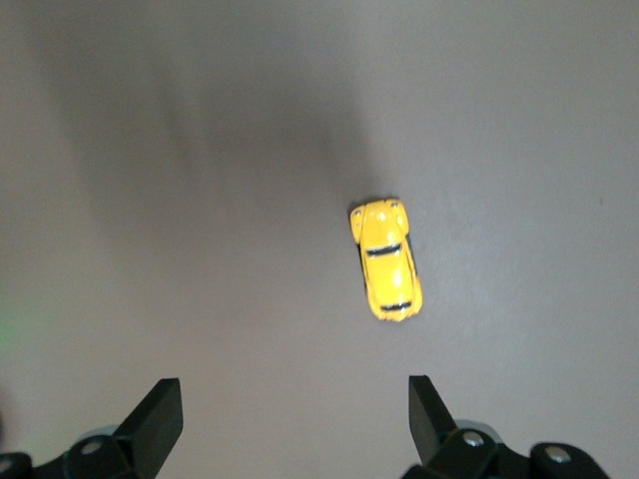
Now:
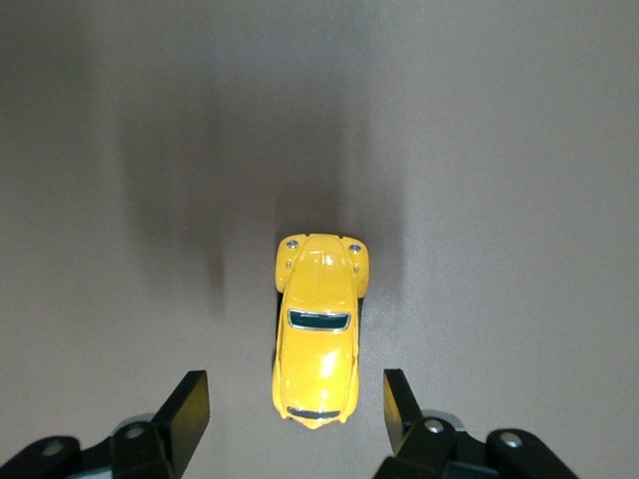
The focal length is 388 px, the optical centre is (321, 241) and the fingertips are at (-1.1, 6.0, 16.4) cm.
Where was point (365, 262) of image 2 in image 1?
[403, 211]
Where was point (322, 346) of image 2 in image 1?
[390, 264]
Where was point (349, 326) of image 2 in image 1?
[403, 248]
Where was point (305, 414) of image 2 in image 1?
[392, 309]
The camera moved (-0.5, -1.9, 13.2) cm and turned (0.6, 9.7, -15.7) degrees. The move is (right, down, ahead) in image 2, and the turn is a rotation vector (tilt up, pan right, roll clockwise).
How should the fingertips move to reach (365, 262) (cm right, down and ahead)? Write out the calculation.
In image 1: (403, 211)
Lens distortion: small
With the camera's turn undone = (403, 211) rotated by (-0.6, -9.7, 15.7) degrees = (341, 230)
Shift in y = 230 - 262 = -32 px
Pixels from centre = 230 - 241 = -11 px
Depth = (focal length · move down - pixels from centre · move ahead) / shift = (388 · (-1.9) - (-11) · 13.2) / (-32) = (-737.2 - (-145.2)) / (-32) = -592 / (-32) = 18.5 cm
Right of the camera = (x - centre x) · depth / focal length = (365 - 321) · 18.5 / 388 = 2.1 cm
Down from the camera = (y - centre y) · depth / focal length = (262 - 241) · 18.5 / 388 = 1.0 cm
From the fingertips = (right, down, depth) - fingertips = (2.1, 1.0, 18.5) - (-1.1, 6.0, 16.4) = (3.2, -5.0, 2.1) cm
Between the fingers? no
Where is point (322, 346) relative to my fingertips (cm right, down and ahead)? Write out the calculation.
In image 1: (390, 264)
Lens distortion: small
With the camera's turn undone = (390, 264) rotated by (-0.6, -9.7, 15.7) degrees = (315, 276)
Shift in y = 276 - 346 = -70 px
Pixels from centre = 276 - 241 = 35 px
Depth = (focal length · move down - pixels from centre · move ahead) / shift = (388 · (-1.9) - 35 · 13.2) / (-70) = (-737.2 - 462) / (-70) = -1199.2 / (-70) = 17.1 cm
Right of the camera = (x - centre x) · depth / focal length = (322 - 321) · 17.1 / 388 = 0.0 cm
Down from the camera = (y - centre y) · depth / focal length = (346 - 241) · 17.1 / 388 = 4.6 cm
From the fingertips = (right, down, depth) - fingertips = (0.0, 4.6, 17.1) - (-1.1, 6.0, 16.4) = (1.1, -1.4, 0.7) cm
Between the fingers? maybe
